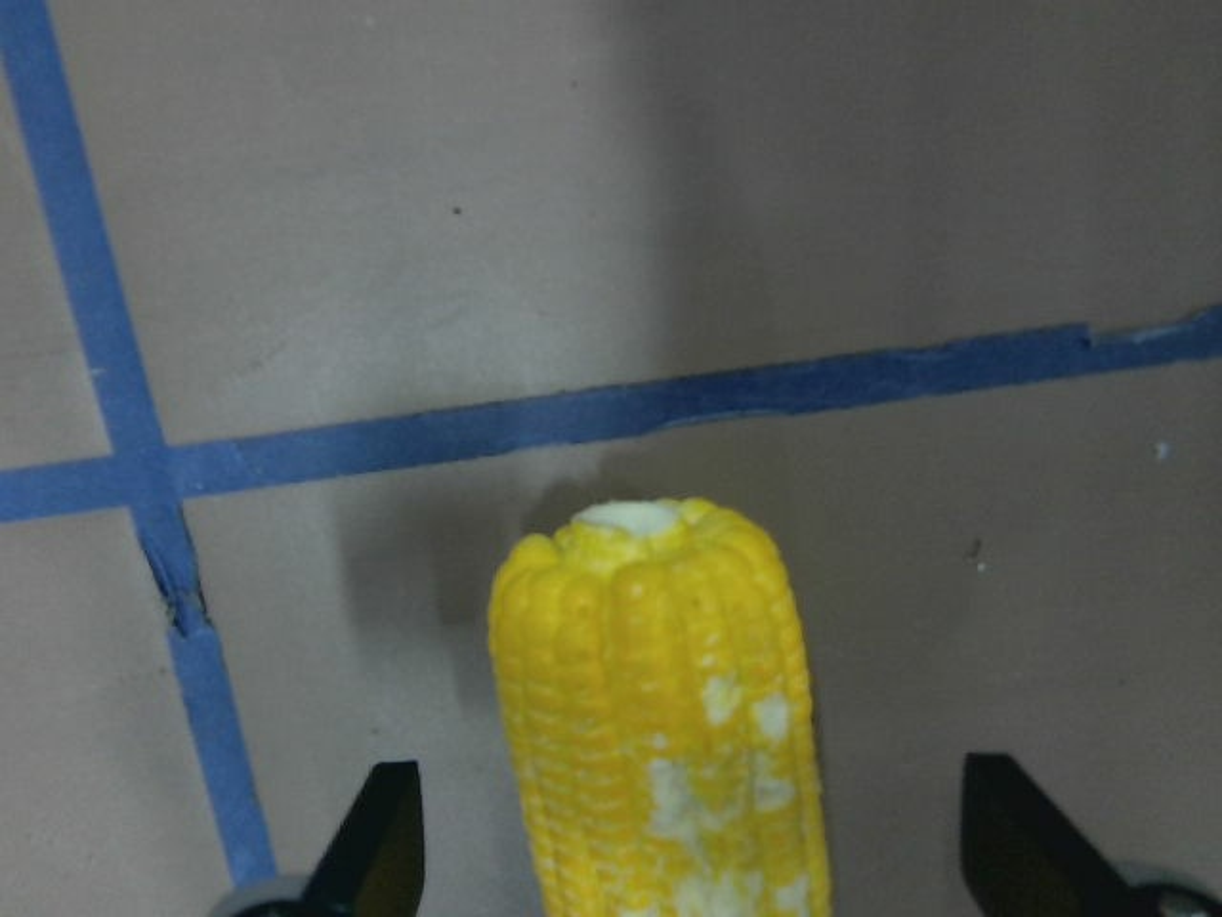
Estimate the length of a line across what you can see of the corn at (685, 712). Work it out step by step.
Real size ≈ 4.8 cm
Endpoints: (507, 731), (811, 700)
Apparent size = sqrt((811 - 507)^2 + (731 - 700)^2) = 306 px
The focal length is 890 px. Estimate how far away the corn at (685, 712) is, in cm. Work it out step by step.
Distance from the camera = focal length * real size / apparent size = 890 * 4.8 / 306 = 14.0 cm
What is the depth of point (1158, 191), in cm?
15.7
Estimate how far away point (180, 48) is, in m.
0.147
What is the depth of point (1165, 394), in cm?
16.6
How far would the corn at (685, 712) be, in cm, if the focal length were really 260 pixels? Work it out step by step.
Distance from the camera = focal length * real size / apparent size = 260 * 4.8 / 306 = 4.1 cm
